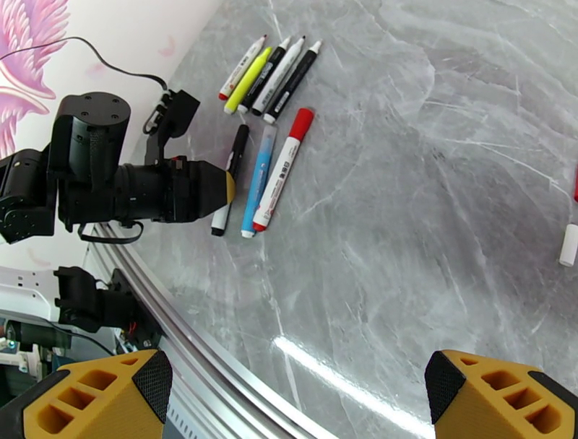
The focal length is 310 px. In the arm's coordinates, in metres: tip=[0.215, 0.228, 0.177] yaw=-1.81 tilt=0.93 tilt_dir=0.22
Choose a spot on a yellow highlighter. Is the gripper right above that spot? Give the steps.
Yellow highlighter: pixel (241, 89)
Where the gripper would land: (406, 335)
Error right in the image ≈ -0.180 m
Error up in the image ≈ 0.325 m
Image right, in the arm's axes = (cos(yaw), sin(yaw)) = (cos(-1.81), sin(-1.81)) = (-0.237, -0.972)
Image up, in the arm's axes = (-sin(yaw), cos(yaw)) = (0.972, -0.237)
Move = error right × image right + error up × image up = -0.180 × (-0.237, -0.972) + 0.325 × (0.972, -0.237) = (0.359, 0.098) m
New position = tip + move = (0.215, 0.228) + (0.359, 0.098) = (0.574, 0.326) m
Length of the move = √(0.359² + 0.098²) = 0.372 m
Lined up (within 0.02 m)? 0.372 ≥ 0.02, so no
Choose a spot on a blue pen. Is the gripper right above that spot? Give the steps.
Blue pen: pixel (267, 141)
Where the gripper would land: (406, 335)
Error right in the image ≈ -0.134 m
Error up in the image ≈ 0.220 m
Image right, in the arm's axes = (cos(yaw), sin(yaw)) = (cos(-1.81), sin(-1.81)) = (-0.237, -0.972)
Image up, in the arm's axes = (-sin(yaw), cos(yaw)) = (0.972, -0.237)
Move = error right × image right + error up × image up = -0.134 × (-0.237, -0.972) + 0.220 × (0.972, -0.237) = (0.246, 0.078) m
New position = tip + move = (0.215, 0.228) + (0.246, 0.078) = (0.461, 0.306) m
Length of the move = √(0.246² + 0.078²) = 0.258 m
Lined up (within 0.02 m)? 0.258 ≥ 0.02, so no
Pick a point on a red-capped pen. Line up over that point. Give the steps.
Red-capped pen: pixel (303, 118)
Where the gripper would land: (406, 335)
Error right in the image ≈ -0.083 m
Error up in the image ≈ 0.230 m
Image right, in the arm's axes = (cos(yaw), sin(yaw)) = (cos(-1.81), sin(-1.81)) = (-0.237, -0.972)
Image up, in the arm's axes = (-sin(yaw), cos(yaw)) = (0.972, -0.237)
Move = error right × image right + error up × image up = -0.083 × (-0.237, -0.972) + 0.230 × (0.972, -0.237) = (0.243, 0.026) m
New position = tip + move = (0.215, 0.228) + (0.243, 0.026) = (0.458, 0.254) m
Length of the move = √(0.243² + 0.026²) = 0.244 m
Lined up already (within 0.02 m)? 0.244 ≥ 0.02, so no
